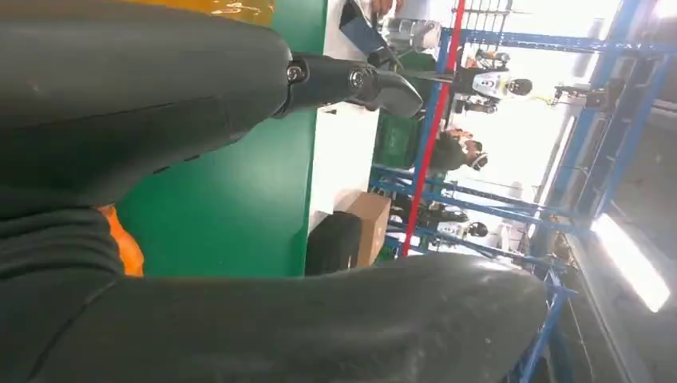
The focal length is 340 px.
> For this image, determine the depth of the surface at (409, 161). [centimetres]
247.5 cm
